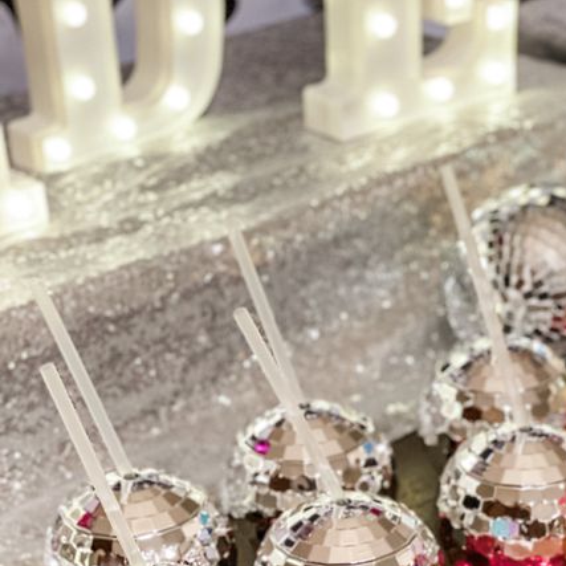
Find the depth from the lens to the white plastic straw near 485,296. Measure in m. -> Close to 1.44 metres.
